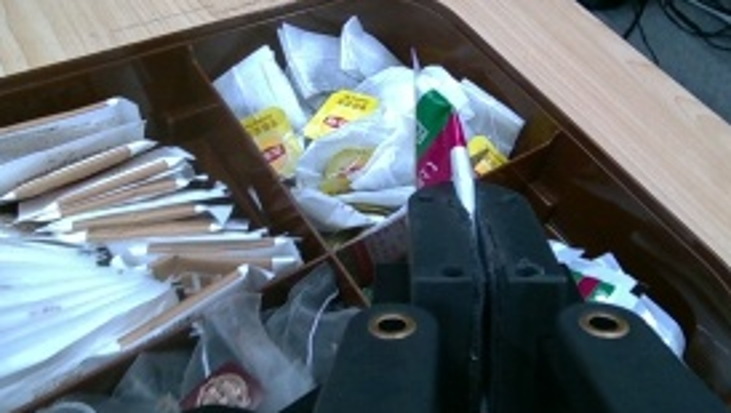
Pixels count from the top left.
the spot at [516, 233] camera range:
3.5 in
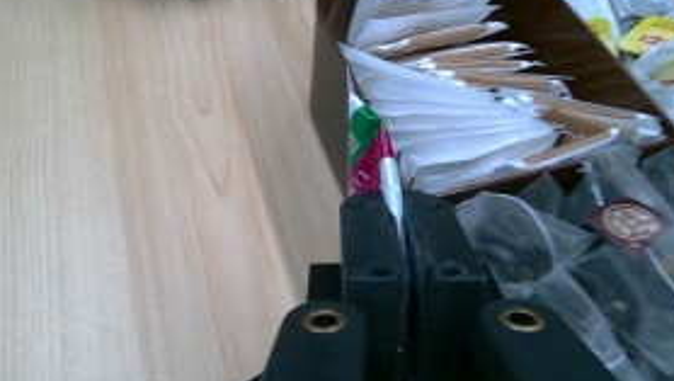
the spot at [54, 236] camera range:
8.4 in
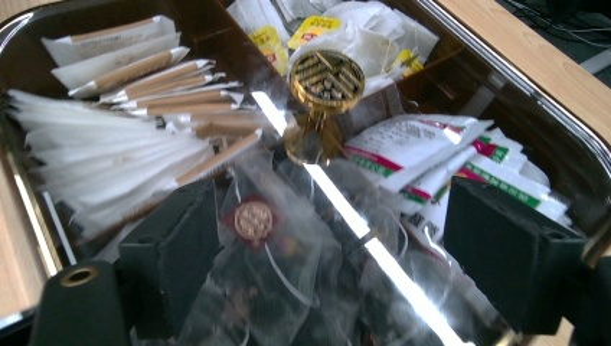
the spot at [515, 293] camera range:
2.6 in
